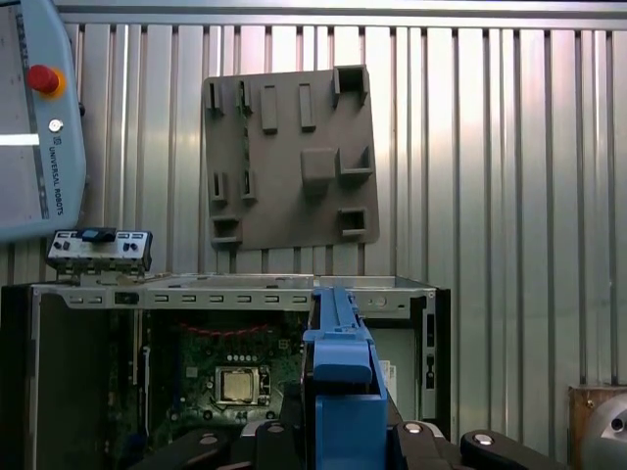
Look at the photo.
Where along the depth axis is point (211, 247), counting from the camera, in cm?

47.8 cm

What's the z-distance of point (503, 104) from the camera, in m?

0.493 m

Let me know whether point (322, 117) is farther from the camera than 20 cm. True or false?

True

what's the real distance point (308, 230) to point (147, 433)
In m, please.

0.277 m

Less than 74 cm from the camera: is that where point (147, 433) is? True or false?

True

